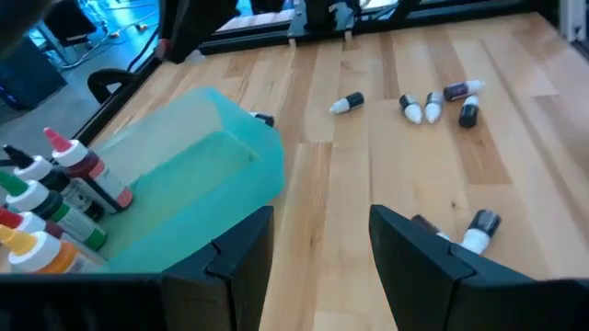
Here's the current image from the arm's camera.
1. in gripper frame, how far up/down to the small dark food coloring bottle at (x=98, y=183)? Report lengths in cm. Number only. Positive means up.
-7.1
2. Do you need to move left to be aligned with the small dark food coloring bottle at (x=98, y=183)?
Yes.
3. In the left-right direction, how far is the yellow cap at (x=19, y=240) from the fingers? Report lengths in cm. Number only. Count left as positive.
20.8
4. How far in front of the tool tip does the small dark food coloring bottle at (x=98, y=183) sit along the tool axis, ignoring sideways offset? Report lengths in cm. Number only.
20.2
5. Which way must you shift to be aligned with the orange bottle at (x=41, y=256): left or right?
left
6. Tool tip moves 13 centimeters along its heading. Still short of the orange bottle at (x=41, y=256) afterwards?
No.
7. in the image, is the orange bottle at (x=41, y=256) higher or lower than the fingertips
Lower.
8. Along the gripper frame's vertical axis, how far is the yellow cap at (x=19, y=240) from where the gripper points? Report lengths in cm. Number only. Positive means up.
-6.5
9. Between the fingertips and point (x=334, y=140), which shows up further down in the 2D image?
The fingertips.
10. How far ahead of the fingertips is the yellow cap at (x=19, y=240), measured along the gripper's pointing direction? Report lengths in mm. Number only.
84
